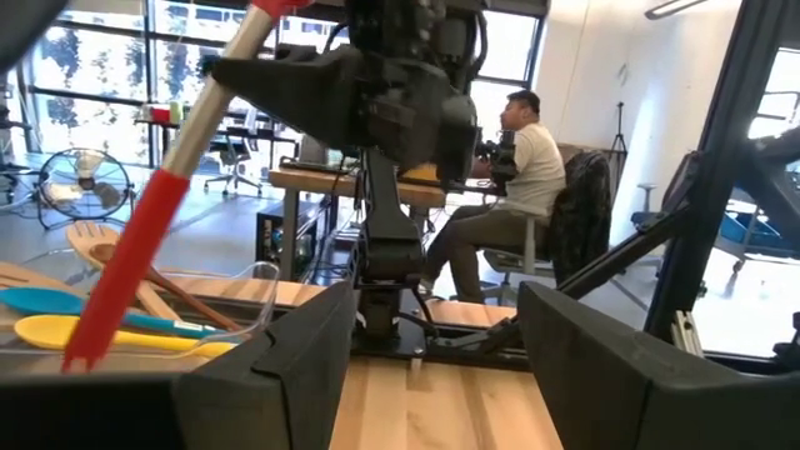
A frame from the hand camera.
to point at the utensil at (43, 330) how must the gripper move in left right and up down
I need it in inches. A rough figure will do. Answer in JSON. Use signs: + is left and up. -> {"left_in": 12, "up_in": -5}
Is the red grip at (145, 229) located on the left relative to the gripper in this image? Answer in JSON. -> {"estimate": true}
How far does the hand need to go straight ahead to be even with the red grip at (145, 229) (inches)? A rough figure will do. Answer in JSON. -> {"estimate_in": 4}
